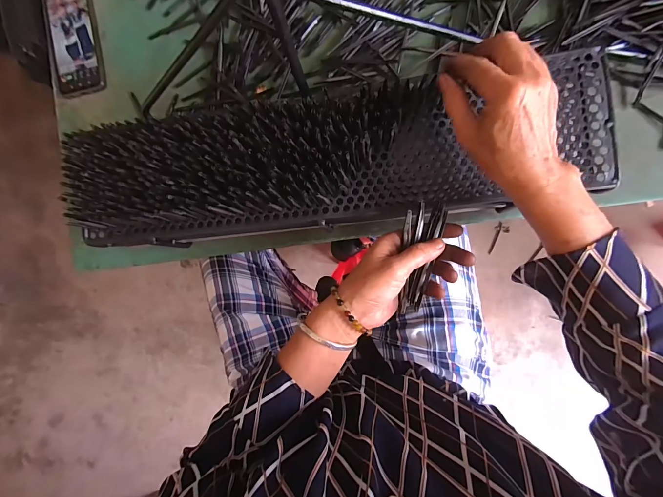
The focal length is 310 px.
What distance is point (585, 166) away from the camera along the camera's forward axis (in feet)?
1.063

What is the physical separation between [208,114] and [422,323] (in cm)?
38.2

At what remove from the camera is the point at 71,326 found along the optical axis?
1244mm

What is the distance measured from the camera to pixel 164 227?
0.381m

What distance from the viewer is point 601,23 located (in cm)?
38.0

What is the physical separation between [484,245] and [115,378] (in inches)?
57.53

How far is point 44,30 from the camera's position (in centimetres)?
49.3

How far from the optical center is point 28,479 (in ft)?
4.383

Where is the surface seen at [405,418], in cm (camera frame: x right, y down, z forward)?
(7.2, 16.4, 30.0)

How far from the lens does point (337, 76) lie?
1.409 feet

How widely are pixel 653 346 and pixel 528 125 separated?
0.192 m

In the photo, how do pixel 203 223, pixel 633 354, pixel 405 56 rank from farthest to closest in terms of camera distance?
pixel 405 56, pixel 203 223, pixel 633 354

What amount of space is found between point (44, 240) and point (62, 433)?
2.530 ft

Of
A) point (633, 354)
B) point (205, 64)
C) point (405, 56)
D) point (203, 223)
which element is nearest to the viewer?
point (633, 354)

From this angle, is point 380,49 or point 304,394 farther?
point 380,49

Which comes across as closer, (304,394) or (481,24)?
(304,394)

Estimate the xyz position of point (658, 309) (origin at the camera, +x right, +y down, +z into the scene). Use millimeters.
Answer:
(250, 46, 237)

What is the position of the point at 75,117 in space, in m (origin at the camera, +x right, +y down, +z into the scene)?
(-0.409, -0.210, 0.497)

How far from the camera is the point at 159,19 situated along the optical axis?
1.565 ft

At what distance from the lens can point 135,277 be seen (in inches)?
46.30

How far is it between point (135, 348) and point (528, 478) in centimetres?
132.8

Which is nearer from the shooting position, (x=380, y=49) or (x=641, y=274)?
(x=641, y=274)

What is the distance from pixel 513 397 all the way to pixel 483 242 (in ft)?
1.678
